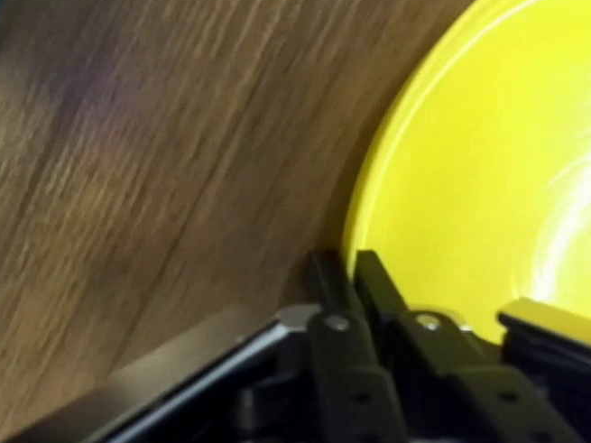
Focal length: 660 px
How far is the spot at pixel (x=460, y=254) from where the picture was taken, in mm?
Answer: 189 mm
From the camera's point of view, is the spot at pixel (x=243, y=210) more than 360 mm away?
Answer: no
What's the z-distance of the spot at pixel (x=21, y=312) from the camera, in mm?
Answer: 154 mm
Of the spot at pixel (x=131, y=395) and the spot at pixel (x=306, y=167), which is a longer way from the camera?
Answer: the spot at pixel (x=306, y=167)
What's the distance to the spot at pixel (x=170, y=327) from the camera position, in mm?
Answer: 168 mm
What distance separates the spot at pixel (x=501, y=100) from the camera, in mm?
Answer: 181 mm
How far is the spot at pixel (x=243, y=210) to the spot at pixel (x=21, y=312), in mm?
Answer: 59 mm
